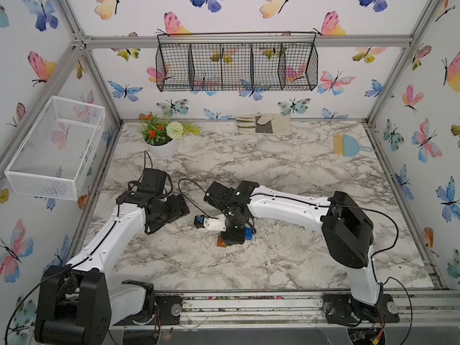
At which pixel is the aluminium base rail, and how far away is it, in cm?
(257, 311), 76.4 cm
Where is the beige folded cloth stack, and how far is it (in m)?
(278, 123), 1.226 m
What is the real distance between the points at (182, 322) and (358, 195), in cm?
73.2
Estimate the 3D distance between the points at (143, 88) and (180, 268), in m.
0.737
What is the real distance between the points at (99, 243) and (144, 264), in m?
0.414
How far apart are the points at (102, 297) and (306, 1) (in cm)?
95.4
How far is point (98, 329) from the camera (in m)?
0.417
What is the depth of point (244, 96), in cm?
117.8
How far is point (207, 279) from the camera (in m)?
0.809
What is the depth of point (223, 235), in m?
0.744
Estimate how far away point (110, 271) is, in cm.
47.2
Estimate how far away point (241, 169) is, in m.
1.067
